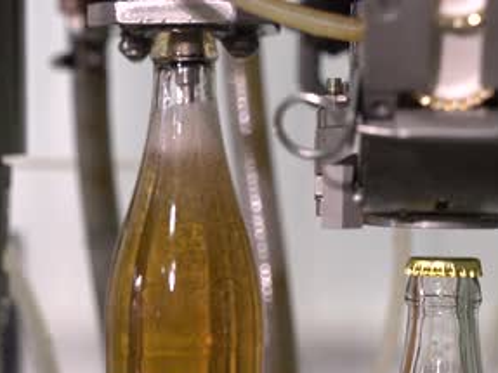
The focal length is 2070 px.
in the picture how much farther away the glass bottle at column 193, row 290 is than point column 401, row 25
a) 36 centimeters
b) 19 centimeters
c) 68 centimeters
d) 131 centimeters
b) 19 centimeters
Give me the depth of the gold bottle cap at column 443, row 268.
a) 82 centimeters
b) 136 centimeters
a) 82 centimeters
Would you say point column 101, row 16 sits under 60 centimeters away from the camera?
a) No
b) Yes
a) No
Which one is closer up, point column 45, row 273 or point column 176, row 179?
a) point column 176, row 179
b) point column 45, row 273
a) point column 176, row 179
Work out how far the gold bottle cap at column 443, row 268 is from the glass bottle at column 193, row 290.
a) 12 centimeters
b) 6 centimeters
a) 12 centimeters
